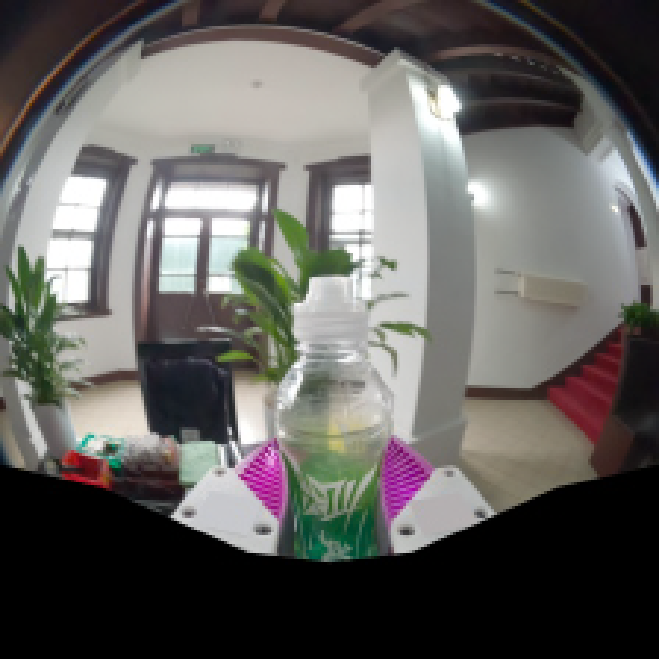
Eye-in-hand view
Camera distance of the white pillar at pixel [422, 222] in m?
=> 1.05 m.
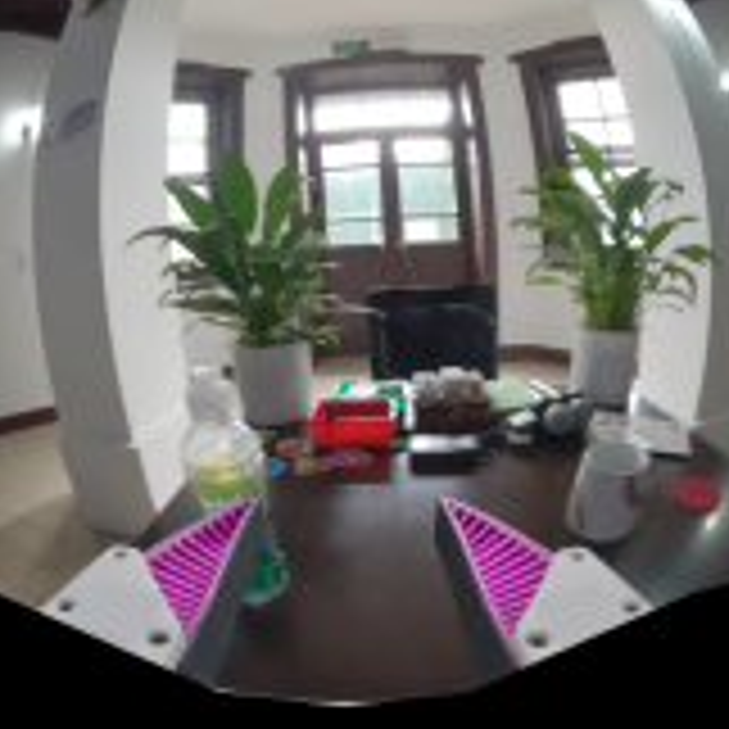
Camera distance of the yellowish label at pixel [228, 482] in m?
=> 0.29 m.
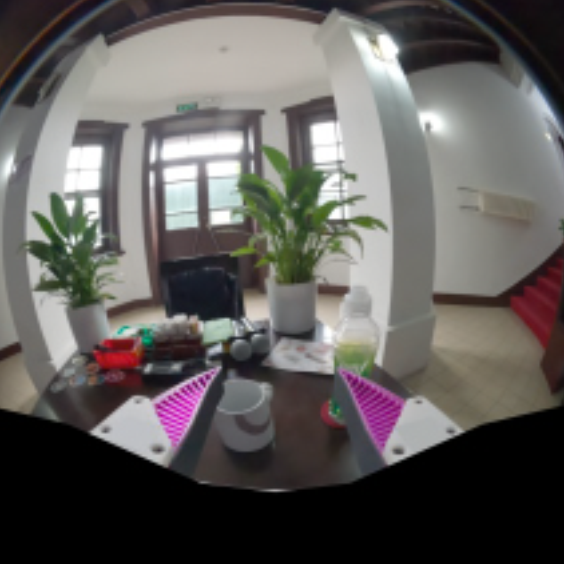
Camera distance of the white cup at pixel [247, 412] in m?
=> 0.27 m.
